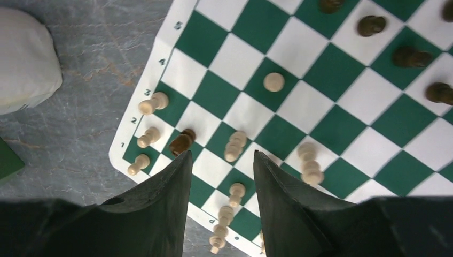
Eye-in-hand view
[INFO] end effector lateral offset to the flat green-and-white checkered chess board located at <320, 104> (cm; positive means right): 8.7
[INFO] the flat green-and-white checkered chess board located at <320, 104> depth estimate (cm): 20.4
